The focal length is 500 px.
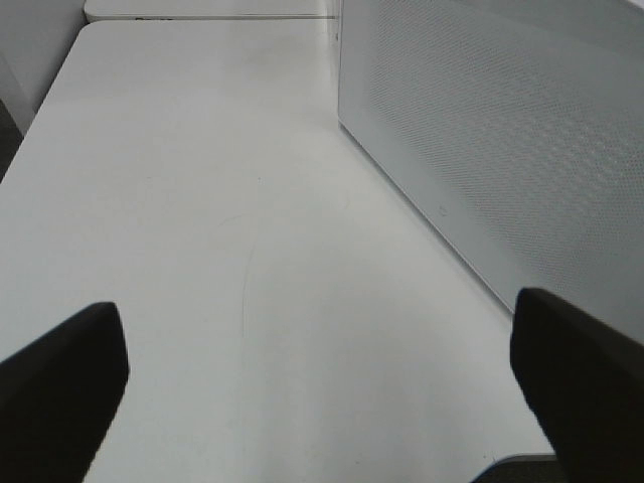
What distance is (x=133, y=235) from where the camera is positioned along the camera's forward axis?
455mm

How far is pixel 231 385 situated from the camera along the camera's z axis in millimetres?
363

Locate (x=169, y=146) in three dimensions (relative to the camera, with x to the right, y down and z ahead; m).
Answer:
(-0.162, -0.078, 0.535)

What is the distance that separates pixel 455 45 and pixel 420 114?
0.073m

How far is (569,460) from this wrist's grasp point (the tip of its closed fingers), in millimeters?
57

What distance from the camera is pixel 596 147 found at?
0.274 metres

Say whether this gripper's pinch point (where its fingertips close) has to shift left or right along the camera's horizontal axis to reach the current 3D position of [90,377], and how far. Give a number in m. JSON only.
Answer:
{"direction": "left", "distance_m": 0.048}

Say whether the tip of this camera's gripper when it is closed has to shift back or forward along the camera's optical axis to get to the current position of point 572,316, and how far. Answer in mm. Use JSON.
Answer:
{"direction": "back", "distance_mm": 19}

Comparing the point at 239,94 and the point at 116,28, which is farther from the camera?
the point at 116,28

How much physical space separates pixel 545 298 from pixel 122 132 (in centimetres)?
52.7

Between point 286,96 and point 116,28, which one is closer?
point 286,96

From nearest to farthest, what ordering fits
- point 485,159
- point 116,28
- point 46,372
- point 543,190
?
point 46,372
point 543,190
point 485,159
point 116,28

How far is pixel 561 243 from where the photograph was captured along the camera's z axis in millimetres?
321

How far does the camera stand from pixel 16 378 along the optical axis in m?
0.084

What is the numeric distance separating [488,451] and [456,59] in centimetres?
26.7

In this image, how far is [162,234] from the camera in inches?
17.93

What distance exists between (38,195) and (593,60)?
1.569 feet

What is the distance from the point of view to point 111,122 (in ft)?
1.846

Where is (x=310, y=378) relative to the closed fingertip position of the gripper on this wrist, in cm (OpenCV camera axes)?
(-0.7, 8.5, 24.5)

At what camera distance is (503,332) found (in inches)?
15.35

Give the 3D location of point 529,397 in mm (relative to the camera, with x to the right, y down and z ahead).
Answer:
(48, 41, 115)

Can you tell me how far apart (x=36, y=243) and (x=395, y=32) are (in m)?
0.362

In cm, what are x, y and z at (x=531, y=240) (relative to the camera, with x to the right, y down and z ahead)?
(14.6, 1.5, 34.5)

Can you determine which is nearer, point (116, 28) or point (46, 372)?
point (46, 372)

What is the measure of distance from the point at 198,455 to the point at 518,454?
21.2cm

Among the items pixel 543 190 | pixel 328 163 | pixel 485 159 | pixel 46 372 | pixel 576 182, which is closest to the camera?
pixel 46 372

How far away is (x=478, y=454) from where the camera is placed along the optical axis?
0.333 meters
